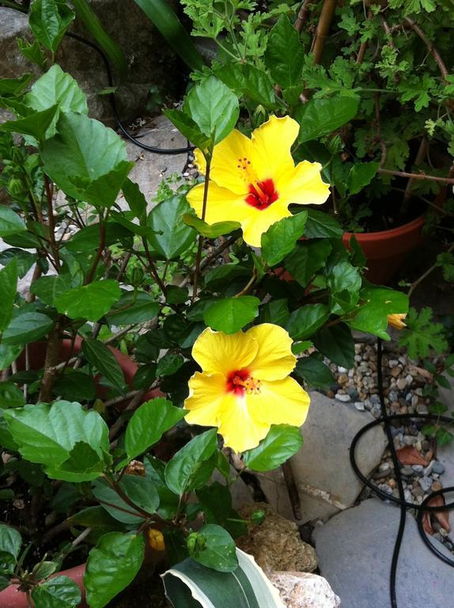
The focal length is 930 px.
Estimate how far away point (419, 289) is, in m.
1.690
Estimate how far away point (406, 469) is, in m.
1.472
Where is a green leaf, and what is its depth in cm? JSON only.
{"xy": [57, 435], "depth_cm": 85.0}
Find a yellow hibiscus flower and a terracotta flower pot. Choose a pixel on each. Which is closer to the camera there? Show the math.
Yellow hibiscus flower: at (257, 179), depth: about 95.5 cm
Terracotta flower pot: at (387, 248), depth: about 151.2 cm
Compare the depths: 95.5 < 151.2
Closer: yellow hibiscus flower
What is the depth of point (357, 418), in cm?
151.6
